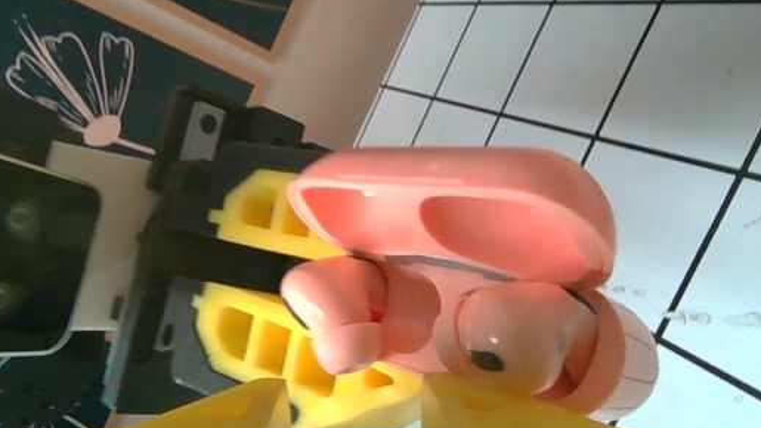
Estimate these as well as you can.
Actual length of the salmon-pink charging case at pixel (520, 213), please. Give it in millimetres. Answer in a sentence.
That's around 53 millimeters.
